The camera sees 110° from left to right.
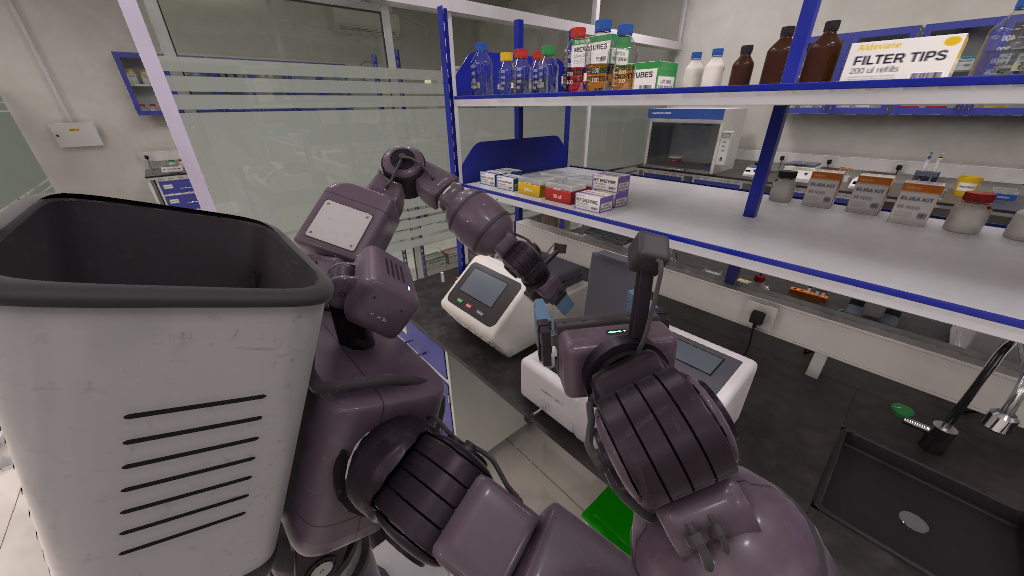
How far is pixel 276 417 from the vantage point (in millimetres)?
348

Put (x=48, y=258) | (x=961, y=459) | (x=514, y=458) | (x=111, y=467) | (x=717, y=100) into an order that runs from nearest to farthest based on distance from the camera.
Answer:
(x=111, y=467)
(x=48, y=258)
(x=717, y=100)
(x=961, y=459)
(x=514, y=458)

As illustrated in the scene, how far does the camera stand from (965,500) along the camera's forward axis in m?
0.769

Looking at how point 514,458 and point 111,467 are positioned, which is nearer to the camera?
point 111,467

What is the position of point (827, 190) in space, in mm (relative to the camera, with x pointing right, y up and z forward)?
(996, 308, 1144)

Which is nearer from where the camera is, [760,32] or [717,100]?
[717,100]

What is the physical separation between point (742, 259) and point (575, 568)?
2.419 ft

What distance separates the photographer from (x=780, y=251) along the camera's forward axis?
835 millimetres

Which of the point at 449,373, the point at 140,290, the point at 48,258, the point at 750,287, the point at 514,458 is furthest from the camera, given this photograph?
the point at 514,458

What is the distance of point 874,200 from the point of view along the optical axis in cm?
107.5

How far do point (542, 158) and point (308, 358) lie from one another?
66.45 inches

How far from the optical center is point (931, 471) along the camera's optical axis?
0.796 m

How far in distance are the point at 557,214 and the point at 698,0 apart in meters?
4.518

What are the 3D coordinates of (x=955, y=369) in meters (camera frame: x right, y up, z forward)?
(1.029, -0.189, 0.841)

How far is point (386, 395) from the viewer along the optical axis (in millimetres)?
438

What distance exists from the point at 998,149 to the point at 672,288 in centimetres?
377.5

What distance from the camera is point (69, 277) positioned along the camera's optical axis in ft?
1.365

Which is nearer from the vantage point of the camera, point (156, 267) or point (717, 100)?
point (156, 267)

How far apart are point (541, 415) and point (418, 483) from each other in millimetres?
621

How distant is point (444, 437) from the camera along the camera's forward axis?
16.14 inches

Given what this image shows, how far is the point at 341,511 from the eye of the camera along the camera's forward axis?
1.434 feet

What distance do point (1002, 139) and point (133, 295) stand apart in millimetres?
4981

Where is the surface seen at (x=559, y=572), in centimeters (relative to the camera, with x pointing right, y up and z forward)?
(4.4, -26.3, 33.6)
